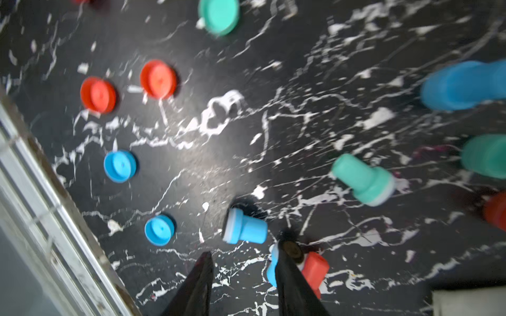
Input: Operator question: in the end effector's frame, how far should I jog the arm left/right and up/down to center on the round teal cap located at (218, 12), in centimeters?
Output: Move the gripper 2.1cm to the left and 11.9cm up.
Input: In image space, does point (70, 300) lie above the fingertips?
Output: No.
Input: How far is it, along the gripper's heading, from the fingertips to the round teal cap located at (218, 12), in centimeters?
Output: I'd say 9.4cm.
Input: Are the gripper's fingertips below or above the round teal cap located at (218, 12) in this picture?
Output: In the picture, the gripper's fingertips are below the round teal cap located at (218, 12).
